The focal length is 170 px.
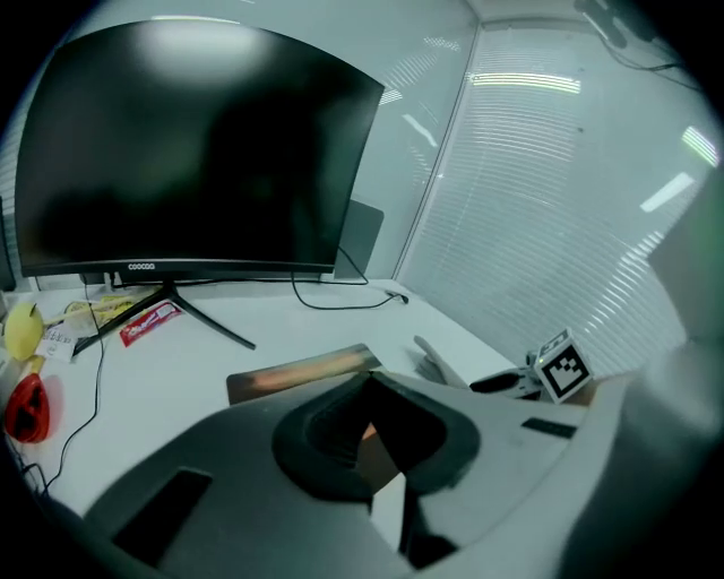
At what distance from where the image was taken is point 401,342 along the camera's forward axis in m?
0.37

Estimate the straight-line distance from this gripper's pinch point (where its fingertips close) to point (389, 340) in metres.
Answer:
0.26

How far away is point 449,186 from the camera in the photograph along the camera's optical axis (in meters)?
0.57

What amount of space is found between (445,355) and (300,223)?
0.41 metres

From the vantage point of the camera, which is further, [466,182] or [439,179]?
[439,179]

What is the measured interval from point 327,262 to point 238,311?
20.3 cm

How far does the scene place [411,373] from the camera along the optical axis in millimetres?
291

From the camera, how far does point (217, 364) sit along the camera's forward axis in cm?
18.5

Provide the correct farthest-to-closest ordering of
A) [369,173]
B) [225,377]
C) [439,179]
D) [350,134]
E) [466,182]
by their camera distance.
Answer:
[439,179], [466,182], [369,173], [350,134], [225,377]

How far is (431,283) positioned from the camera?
66.3 centimetres

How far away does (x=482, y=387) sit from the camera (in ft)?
0.77

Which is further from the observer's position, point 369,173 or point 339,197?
point 369,173

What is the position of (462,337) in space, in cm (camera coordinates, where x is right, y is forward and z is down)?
(30.1, 47.1, 14.9)

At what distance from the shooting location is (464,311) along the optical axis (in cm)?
56.6

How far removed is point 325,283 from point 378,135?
48.2cm

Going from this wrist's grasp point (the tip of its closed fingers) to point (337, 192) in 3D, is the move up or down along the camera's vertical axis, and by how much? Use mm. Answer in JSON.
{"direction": "up", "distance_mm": 211}

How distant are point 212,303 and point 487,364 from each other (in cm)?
66.6

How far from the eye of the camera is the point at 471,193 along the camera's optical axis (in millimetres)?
512

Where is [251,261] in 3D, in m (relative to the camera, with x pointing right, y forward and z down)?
(-0.170, 0.230, -0.041)

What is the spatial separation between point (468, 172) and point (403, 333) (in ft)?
2.05

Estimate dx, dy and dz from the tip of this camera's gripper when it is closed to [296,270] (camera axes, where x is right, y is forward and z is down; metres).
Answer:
(-0.123, 0.170, -0.085)

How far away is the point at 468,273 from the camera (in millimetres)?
549

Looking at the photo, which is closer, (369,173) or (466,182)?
(369,173)

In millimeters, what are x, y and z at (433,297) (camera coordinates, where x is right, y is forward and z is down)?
(281, 656, 36)

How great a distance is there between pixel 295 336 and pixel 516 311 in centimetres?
62.3

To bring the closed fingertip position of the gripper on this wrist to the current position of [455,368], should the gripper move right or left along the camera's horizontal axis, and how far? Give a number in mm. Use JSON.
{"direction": "right", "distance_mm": 197}

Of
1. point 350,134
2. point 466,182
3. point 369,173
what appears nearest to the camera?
point 350,134
